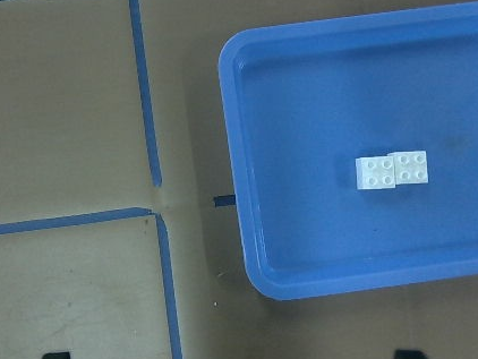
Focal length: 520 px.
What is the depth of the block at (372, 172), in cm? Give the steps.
True size ≈ 3.5 cm
Edge pixels: (357, 173), (393, 172)
Size in the image = √((393 - 357)² + (173 - 172)²) = 36 px
Depth = focal length · true size / size in the image = 520 · 3.5 / 36 = 50.6 cm
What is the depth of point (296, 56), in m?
0.54
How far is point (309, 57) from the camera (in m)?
0.54
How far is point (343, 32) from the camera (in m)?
0.52
